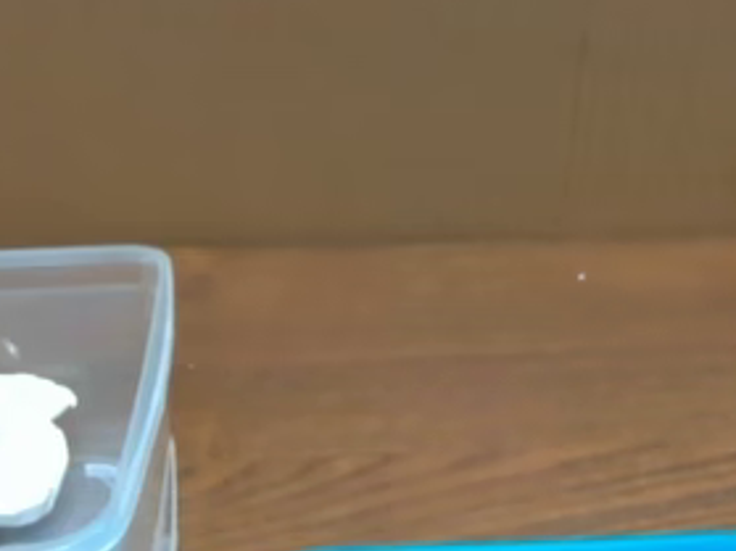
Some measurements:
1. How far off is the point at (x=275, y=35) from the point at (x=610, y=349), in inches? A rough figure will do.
~11 in
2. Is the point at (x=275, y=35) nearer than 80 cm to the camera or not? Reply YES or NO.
YES
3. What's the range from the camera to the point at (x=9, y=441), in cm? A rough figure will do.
~35 cm
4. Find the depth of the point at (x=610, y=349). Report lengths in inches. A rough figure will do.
~19 in
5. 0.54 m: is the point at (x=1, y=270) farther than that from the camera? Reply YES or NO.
NO
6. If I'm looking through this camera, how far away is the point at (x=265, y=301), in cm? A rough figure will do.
~55 cm
